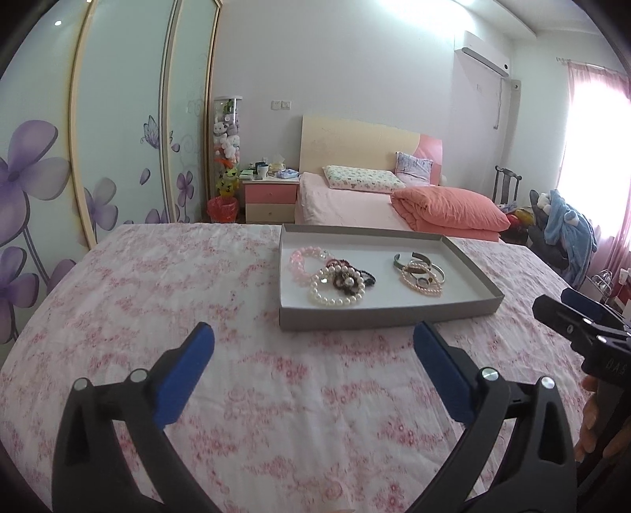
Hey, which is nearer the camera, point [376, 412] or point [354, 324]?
Point [376, 412]
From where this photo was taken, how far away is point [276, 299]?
0.298 metres
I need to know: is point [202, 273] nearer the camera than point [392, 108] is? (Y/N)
Y
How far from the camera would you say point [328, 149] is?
2.066 metres
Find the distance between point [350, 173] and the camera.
1.946 metres
